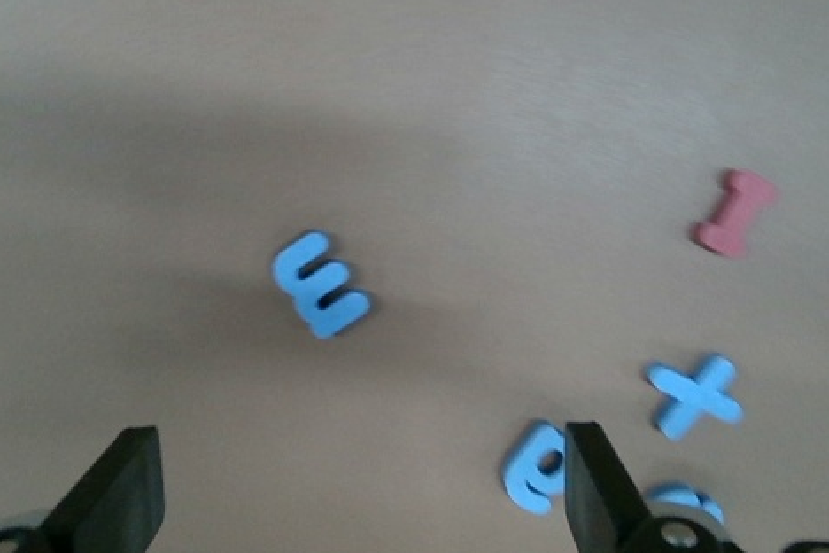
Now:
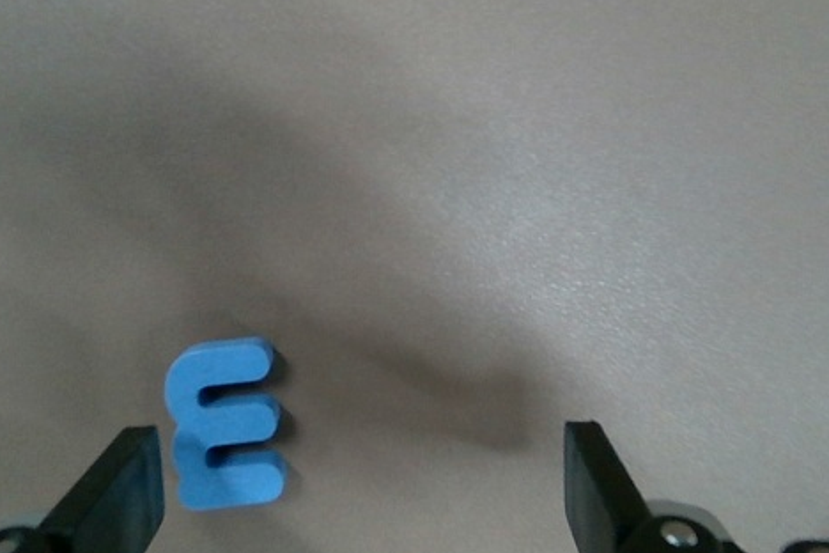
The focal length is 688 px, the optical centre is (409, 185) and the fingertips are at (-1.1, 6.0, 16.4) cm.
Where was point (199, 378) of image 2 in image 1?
[292, 263]
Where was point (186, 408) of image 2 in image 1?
[292, 283]
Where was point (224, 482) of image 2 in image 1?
[334, 314]
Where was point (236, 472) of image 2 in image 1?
[339, 306]
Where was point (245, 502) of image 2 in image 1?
[350, 318]
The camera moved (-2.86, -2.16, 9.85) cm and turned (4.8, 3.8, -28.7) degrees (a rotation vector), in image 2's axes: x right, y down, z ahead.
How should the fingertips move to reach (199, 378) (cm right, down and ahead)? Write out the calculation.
Match in image 1: (292, 263)
Lens distortion: small
Without the rotation = (292, 263) rotated by (-4.8, -3.8, 28.7) degrees = (207, 242)
Disparity in y = 242 − 378 = -136 px
Pixels from centre = 242 − 185 = 57 px
Depth = (focal length × move down − pixels from centre × move ahead) ÷ disparity = (688 × (-2.16) − 57 × 9.85) ÷ (-136) = (-1486.08 − 561.45) ÷ (-136) = -2047.53 ÷ (-136) = 15.1 cm
Right of the camera = (x − centre x) × depth ÷ focal length = (199 − 409) × 15.1 ÷ 688 = -4.6 cm
Down from the camera = (y − centre y) × depth ÷ focal length = (378 − 185) × 15.1 ÷ 688 = 4.2 cm
From the fingertips = (right, down, depth) − fingertips = (-4.6, 4.2, 15.1) − (-1.1, 6.0, 16.4) = (-3.5, -1.8, -1.3) cm
Would closing now pinch that exact spot? no
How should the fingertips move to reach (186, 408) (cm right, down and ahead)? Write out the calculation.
Match in image 1: (292, 283)
Lens distortion: small
Without the rotation = (292, 283) rotated by (-4.8, -3.8, 28.7) degrees = (196, 260)
Disparity in y = 260 − 408 = -148 px
Pixels from centre = 260 − 185 = 75 px
Depth = (focal length × move down − pixels from centre × move ahead) ÷ disparity = (688 × (-2.16) − 75 × 9.85) ÷ (-148) = (-1486.08 − 738.75) ÷ (-148) = -2224.83 ÷ (-148) = 15.0 cm
Right of the camera = (x − centre x) × depth ÷ focal length = (186 − 409) × 15.0 ÷ 688 = -4.9 cm
Down from the camera = (y − centre y) × depth ÷ focal length = (408 − 185) × 15.0 ÷ 688 = 4.9 cm
From the fingertips = (right, down, depth) − fingertips = (-4.9, 4.9, 15.0) − (-1.1, 6.0, 16.4) = (-3.8, -1.1, -1.4) cm
Would closing now pinch that exact spot? maybe
